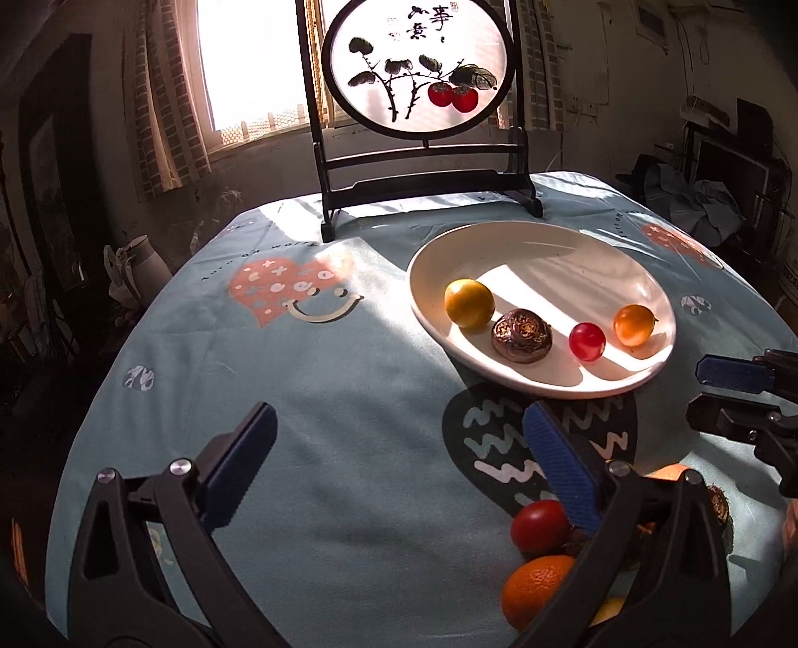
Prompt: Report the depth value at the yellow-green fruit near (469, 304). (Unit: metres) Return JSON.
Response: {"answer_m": 0.228}

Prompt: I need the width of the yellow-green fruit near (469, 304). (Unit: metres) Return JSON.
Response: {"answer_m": 0.039}

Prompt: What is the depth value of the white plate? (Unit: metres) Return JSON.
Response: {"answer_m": 0.300}

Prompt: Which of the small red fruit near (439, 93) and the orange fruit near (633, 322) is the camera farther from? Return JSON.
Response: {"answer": "small red fruit"}

